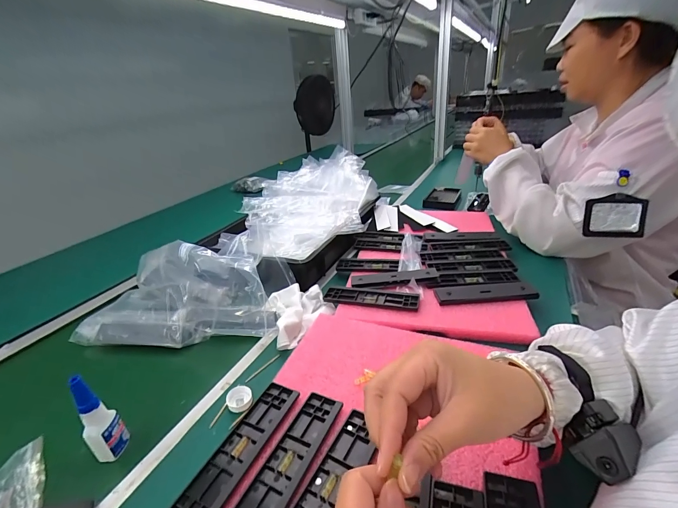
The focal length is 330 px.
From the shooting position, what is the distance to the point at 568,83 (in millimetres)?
727

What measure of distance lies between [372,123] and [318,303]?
7.480ft

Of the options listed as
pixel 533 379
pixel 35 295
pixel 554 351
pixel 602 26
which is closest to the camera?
pixel 533 379

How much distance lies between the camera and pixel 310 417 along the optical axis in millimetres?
363

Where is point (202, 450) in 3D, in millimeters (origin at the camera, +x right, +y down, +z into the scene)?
(-152, 219, 365)

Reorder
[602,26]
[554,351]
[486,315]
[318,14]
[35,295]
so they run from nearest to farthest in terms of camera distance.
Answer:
[554,351] → [486,315] → [602,26] → [35,295] → [318,14]

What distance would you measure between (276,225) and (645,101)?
0.764 meters

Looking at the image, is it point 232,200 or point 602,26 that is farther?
point 232,200

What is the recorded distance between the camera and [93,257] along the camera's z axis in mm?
1083

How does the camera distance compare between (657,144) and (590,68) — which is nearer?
(657,144)

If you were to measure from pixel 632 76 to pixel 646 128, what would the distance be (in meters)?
0.160

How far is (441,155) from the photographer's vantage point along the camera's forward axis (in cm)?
143.1

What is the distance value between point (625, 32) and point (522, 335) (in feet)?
2.082

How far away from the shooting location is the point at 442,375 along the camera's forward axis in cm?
22.8

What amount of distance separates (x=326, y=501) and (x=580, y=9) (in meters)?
0.971

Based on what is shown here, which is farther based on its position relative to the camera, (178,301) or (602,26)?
(602,26)

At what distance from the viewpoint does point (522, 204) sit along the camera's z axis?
0.695m

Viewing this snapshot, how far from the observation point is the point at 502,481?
11.41 inches

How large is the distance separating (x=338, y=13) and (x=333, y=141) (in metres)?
0.839

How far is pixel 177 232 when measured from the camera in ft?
3.980

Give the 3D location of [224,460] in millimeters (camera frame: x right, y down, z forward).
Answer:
(-114, 206, 327)

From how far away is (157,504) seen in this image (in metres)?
0.321

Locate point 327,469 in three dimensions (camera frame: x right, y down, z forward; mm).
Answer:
(-11, 207, 313)
